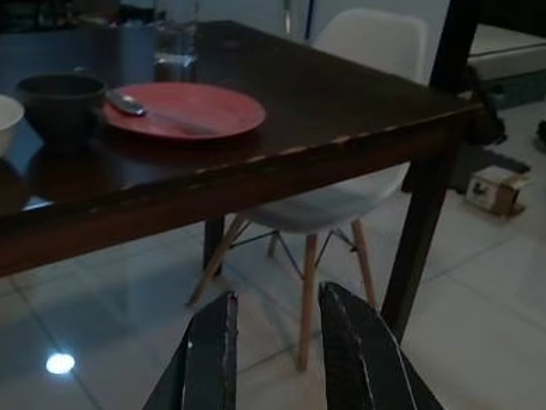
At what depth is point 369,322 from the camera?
0.304 ft

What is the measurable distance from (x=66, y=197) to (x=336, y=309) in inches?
18.05

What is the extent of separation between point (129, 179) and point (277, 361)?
85.7cm

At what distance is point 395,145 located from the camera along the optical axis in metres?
0.81

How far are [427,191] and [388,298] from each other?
24.1 centimetres

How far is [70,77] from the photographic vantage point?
0.65 metres

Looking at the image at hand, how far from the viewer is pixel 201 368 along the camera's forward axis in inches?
3.16

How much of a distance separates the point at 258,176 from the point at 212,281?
37.17 inches

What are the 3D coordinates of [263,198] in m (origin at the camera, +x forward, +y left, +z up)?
(0.677, 0.011, 0.007)

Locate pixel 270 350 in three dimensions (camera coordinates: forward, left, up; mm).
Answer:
(1342, 5, -342)

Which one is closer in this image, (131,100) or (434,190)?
(131,100)

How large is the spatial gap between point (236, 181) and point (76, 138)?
0.576 ft

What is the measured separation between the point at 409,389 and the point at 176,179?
51.2 cm

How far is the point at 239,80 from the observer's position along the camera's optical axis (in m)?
0.90

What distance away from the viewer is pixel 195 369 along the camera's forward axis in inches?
3.15

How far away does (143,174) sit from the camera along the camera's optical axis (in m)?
0.57

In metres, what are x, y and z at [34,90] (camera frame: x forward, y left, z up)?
(0.620, 0.261, 0.125)

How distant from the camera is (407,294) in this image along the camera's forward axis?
1.06 metres

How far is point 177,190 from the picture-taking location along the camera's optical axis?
0.58m
